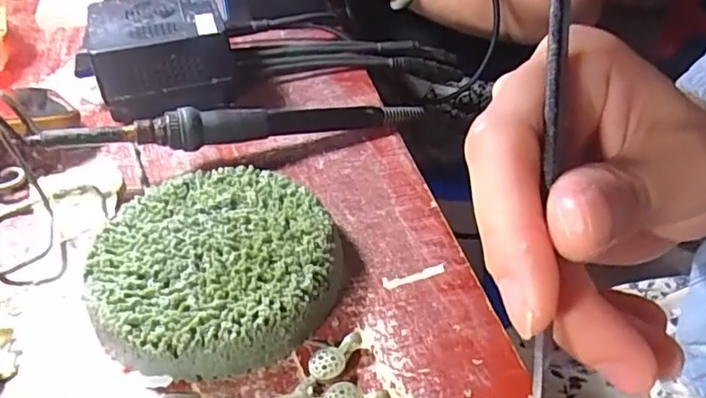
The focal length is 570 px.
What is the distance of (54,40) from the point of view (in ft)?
1.434

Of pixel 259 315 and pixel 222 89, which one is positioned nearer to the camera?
pixel 259 315

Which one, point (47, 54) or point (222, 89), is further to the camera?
point (47, 54)

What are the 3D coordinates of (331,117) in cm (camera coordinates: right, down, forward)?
(-1.2, -4.6, 32.6)

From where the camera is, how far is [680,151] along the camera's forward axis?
0.134m

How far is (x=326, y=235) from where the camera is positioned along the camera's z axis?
24.5 centimetres

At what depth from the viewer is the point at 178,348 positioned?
0.209m

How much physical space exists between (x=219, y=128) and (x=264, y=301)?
118 mm

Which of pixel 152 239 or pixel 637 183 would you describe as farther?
pixel 152 239

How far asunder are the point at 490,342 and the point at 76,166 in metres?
0.240

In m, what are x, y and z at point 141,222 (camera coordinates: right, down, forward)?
(-0.092, 0.010, 0.250)

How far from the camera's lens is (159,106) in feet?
1.147

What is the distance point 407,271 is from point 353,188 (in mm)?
64

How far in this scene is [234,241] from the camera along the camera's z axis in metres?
0.239

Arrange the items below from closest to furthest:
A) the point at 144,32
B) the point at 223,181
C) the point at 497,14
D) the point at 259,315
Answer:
the point at 259,315
the point at 223,181
the point at 144,32
the point at 497,14

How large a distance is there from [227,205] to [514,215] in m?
0.164

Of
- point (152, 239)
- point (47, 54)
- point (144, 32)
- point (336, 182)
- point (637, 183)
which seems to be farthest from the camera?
point (47, 54)

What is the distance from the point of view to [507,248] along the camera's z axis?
117 millimetres

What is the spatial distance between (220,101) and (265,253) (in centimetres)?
15.6

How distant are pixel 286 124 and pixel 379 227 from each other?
0.271 feet

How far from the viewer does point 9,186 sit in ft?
0.982

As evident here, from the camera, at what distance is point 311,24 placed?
414 millimetres

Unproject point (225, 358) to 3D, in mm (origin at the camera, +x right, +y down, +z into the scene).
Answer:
(-47, 59, 212)
